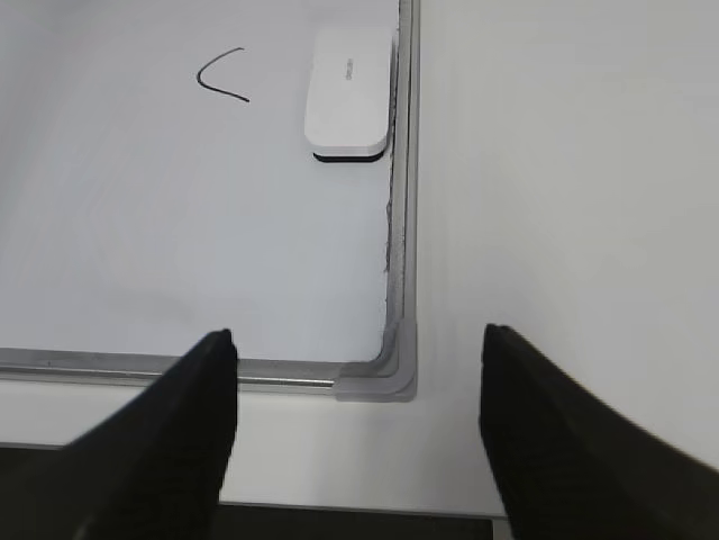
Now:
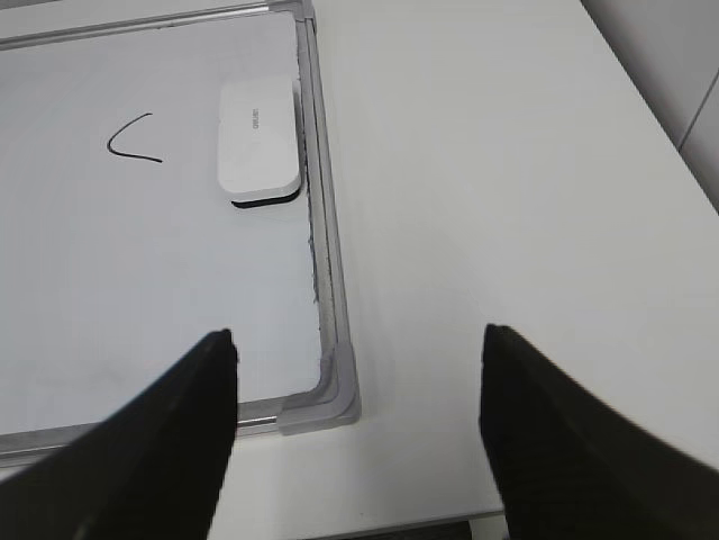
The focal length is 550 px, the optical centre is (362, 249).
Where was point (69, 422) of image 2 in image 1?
[134, 350]
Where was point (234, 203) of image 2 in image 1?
[316, 155]
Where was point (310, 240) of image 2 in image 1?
[388, 206]
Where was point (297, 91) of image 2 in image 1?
[395, 44]
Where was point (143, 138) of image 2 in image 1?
[233, 74]
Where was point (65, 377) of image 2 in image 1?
[135, 305]
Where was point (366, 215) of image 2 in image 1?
[450, 187]
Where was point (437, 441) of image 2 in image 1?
hidden
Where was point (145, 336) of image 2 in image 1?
[214, 278]
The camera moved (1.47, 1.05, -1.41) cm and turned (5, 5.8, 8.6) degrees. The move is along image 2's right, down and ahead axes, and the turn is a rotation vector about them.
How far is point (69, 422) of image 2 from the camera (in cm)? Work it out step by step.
Same point in image 1: (134, 350)
Lens distortion: small
With the camera's turn undone = (134, 350) rotated by (-5, -5.8, -8.6) degrees = (83, 447)
Parallax in y = 447 - 422 = 25 px
Pixels from centre = 447 - 249 = 198 px
Depth = (focal length × move down - pixels from centre × move ahead) / parallax = (550 × 1.05 - 198 × (-1.41)) / 25 = (577.5 - (-279.18)) / 25 = 856.68 / 25 = 34.3 cm
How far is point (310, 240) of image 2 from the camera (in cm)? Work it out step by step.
Same point in image 1: (388, 206)
Lens distortion: small
With the camera's turn undone = (388, 206) rotated by (-5, -5.8, -8.6) degrees = (329, 255)
Parallax in x = 329 - 310 = 19 px
Pixels from centre = 329 - 362 = -33 px
Depth = (focal length × move right - pixels from centre × move ahead) / parallax = (550 × 1.47 - (-33) × (-1.41)) / 19 = (808.5 - 46.53) / 19 = 761.97 / 19 = 40.1 cm
